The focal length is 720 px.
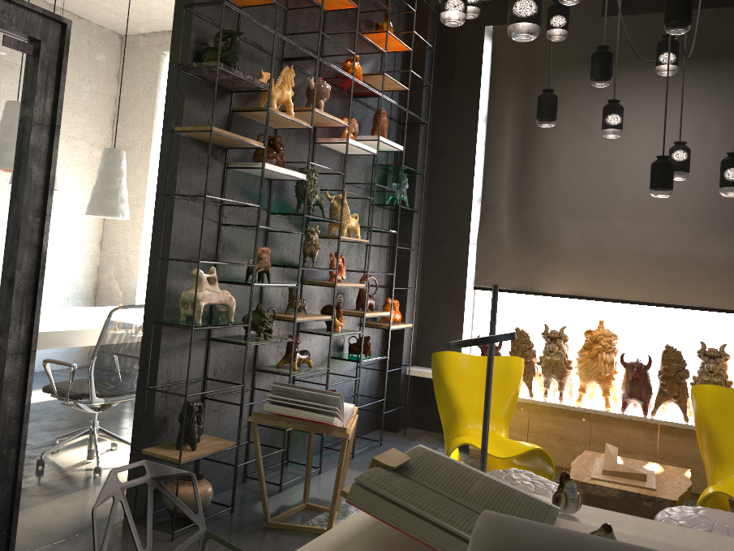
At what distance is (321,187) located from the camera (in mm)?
5215

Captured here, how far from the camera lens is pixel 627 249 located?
5869 mm

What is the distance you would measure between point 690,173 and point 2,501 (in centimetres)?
516

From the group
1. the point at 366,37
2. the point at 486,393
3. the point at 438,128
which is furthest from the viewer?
the point at 438,128

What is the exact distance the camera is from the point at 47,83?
308 cm

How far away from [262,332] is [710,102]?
157 inches

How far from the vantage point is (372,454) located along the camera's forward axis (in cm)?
562

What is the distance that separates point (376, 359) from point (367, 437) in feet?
2.80

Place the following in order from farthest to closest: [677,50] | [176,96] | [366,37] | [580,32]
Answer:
1. [580,32]
2. [366,37]
3. [677,50]
4. [176,96]

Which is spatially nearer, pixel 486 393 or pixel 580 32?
pixel 486 393

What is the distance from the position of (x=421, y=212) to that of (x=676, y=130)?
7.12ft

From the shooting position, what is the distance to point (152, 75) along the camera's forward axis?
3.66 metres

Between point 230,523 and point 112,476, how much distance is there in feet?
6.87

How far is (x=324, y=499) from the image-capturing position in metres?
4.49

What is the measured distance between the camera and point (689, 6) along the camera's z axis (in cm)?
339

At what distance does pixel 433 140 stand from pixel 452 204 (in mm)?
628

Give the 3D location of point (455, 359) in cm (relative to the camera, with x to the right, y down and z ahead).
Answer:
(61, 57, 503)

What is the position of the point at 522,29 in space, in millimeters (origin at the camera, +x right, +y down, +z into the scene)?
(3959, -6236, 17878)

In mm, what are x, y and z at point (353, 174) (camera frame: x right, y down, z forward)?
(-109, -798, 5650)

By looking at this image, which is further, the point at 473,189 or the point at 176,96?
the point at 473,189

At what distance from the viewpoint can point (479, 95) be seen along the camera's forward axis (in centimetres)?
643

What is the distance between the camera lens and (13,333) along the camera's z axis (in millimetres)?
3068

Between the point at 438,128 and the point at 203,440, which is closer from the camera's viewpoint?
the point at 203,440
